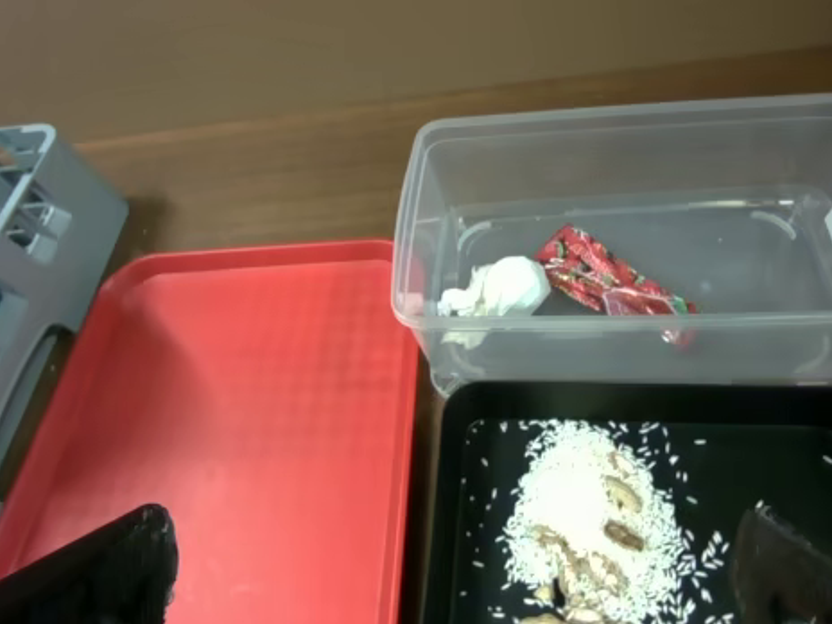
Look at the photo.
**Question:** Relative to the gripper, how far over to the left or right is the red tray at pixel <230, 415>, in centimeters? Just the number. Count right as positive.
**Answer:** -17.3

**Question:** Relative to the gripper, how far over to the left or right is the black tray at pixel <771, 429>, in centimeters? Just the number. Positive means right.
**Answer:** +20.8

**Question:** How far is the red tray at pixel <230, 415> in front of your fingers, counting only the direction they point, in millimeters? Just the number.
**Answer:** 302

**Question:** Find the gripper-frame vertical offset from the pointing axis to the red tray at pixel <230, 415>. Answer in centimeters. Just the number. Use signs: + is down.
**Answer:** +17.9

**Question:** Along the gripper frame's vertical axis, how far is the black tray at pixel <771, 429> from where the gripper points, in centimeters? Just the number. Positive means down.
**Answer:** +15.2

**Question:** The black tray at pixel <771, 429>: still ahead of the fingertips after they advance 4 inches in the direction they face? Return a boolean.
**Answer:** True

